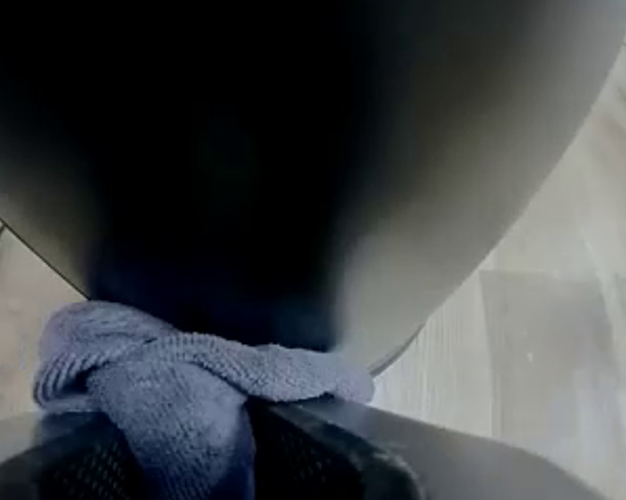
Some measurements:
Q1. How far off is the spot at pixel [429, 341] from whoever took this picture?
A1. 0.183 metres

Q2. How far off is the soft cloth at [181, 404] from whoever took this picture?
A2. 0.069 metres

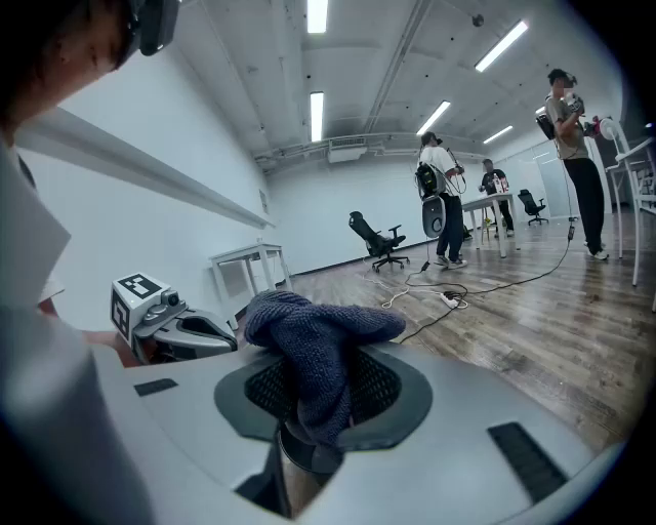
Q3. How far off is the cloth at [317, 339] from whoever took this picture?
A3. 0.075 metres

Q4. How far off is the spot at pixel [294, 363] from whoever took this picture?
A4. 0.073 metres

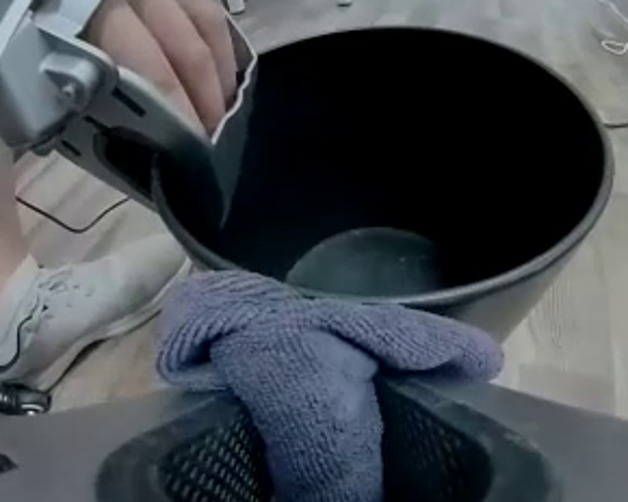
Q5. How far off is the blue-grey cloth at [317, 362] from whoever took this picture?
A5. 0.079 metres

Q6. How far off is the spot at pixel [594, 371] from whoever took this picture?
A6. 0.258 metres

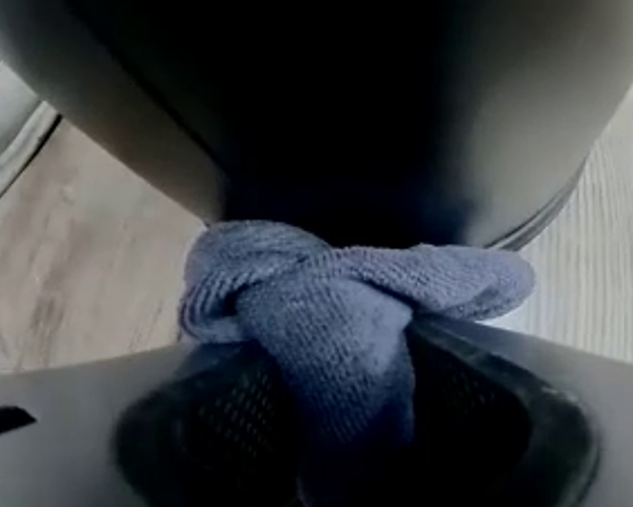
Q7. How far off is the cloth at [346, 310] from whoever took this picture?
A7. 0.081 metres

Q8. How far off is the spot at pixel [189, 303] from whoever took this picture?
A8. 0.089 metres

